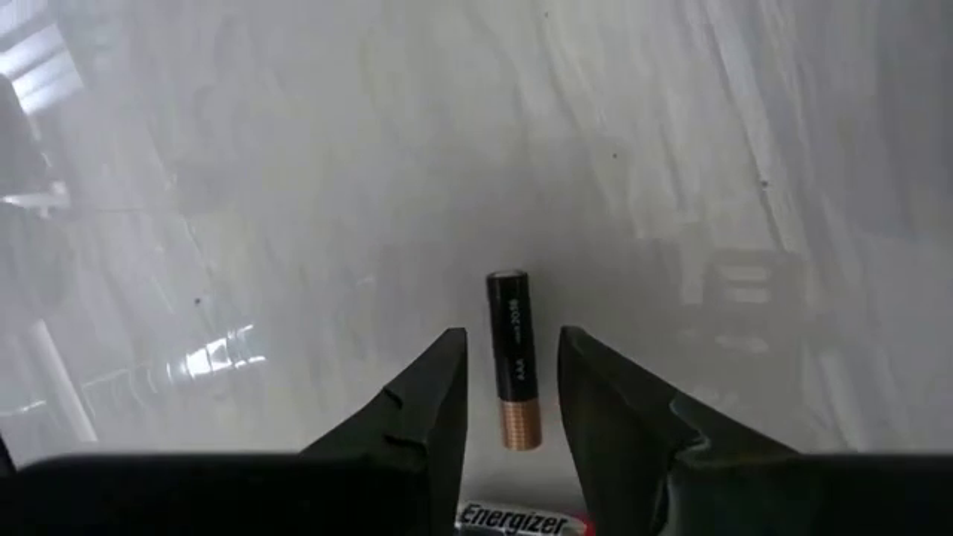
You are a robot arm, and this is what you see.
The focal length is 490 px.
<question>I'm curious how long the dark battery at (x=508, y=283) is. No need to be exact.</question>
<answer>close to 42 mm</answer>
